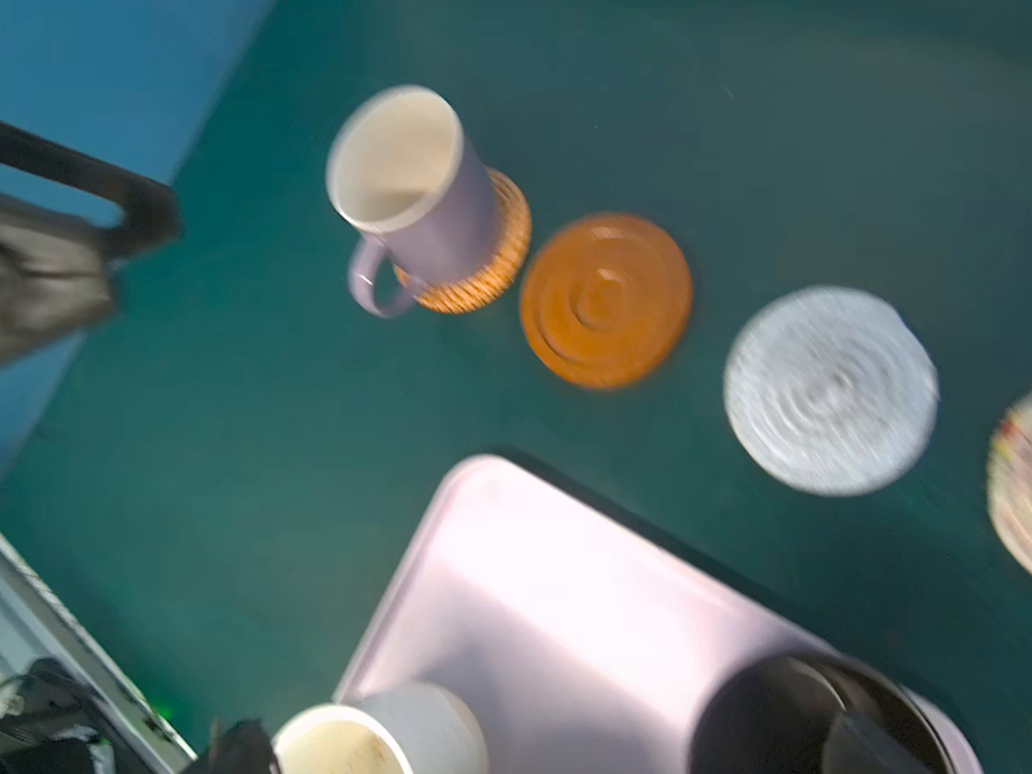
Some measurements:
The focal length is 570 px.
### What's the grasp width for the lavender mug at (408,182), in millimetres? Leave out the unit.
84

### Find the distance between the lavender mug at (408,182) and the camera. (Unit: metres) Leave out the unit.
0.36

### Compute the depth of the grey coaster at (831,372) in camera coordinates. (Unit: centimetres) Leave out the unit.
32

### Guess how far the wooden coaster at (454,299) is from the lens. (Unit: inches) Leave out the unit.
16

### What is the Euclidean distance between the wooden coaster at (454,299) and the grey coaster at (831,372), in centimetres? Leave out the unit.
24

